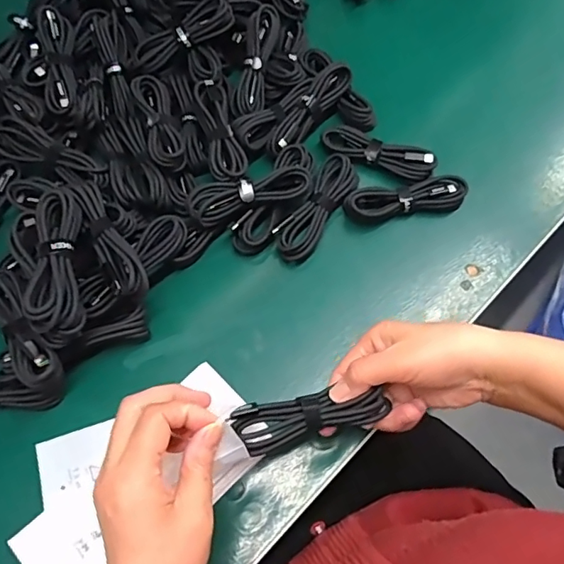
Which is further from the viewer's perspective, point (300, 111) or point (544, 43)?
point (544, 43)

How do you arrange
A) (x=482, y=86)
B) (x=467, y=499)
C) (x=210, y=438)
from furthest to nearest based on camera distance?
(x=482, y=86), (x=467, y=499), (x=210, y=438)

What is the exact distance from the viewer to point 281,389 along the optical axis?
392 mm

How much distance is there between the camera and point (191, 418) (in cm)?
30.7

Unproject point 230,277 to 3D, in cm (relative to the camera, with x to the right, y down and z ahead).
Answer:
(-4.6, -0.5, 45.2)

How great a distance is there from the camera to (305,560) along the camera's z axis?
0.366m

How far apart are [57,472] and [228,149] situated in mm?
290

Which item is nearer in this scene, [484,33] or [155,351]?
[155,351]

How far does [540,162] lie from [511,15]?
366 mm

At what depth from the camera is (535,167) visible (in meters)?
1.207

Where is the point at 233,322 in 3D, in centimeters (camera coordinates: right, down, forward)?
(-4.1, 3.5, 43.1)

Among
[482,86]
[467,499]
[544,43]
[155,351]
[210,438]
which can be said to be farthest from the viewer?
[482,86]

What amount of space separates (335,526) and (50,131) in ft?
1.407

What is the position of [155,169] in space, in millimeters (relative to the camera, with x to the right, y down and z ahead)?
(-112, -100, 449)

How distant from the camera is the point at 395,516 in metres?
0.352

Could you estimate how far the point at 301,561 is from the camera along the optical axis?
369mm

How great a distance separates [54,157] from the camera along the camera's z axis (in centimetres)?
45.0

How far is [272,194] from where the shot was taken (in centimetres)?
43.7

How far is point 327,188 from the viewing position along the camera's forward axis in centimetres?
45.7

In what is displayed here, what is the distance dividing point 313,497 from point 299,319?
0.458ft

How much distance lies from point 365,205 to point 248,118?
0.136 m

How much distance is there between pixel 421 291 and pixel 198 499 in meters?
0.253

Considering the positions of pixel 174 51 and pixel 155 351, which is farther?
pixel 174 51
